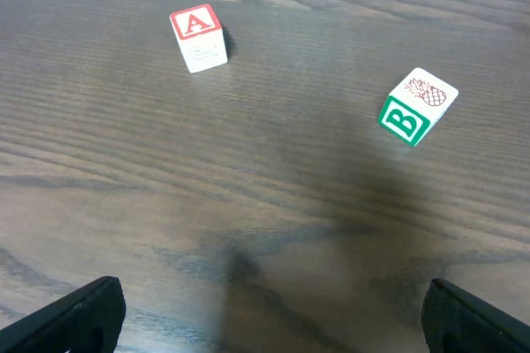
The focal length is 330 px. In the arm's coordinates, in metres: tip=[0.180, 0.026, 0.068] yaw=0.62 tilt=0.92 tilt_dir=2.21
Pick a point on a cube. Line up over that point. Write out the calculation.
Cube: pixel (197, 35)
Going straight down, the gripper lands at: (270, 316)
Gap right in the image ~ -0.051 m
Gap up in the image ~ 0.173 m
Image right, in the arm's axes = (cos(yaw), sin(yaw)) = (cos(0.62), sin(0.62)) = (0.814, 0.581)
Image up, in the arm's axes = (-sin(yaw), cos(yaw)) = (-0.581, 0.814)
Move = gap right * image right + gap up * image up = -0.051 * (0.814, 0.581) + 0.173 * (-0.581, 0.814) = (-0.142, 0.111) m
Target = tip + move = (0.180, 0.026) + (-0.142, 0.111) = (0.038, 0.137) m
Distance to move = sqrt((-0.142)**2 + 0.111**2) = 0.180 m
Lined up to begin with (within 0.02 m)? 0.180 >= 0.02, so no
